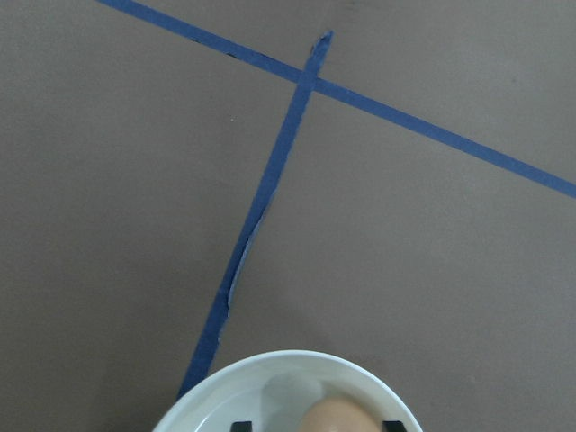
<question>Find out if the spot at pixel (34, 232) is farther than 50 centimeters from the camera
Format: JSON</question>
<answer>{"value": false}</answer>
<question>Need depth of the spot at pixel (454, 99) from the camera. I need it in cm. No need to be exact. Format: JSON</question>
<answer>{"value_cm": 28}</answer>
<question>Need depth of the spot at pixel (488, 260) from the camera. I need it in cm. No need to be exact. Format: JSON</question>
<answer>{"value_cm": 25}</answer>
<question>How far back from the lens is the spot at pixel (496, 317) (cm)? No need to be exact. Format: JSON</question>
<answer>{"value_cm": 24}</answer>
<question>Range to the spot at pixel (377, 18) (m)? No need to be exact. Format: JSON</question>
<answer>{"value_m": 0.28}</answer>
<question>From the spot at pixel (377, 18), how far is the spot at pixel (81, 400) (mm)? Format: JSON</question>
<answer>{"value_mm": 282}</answer>
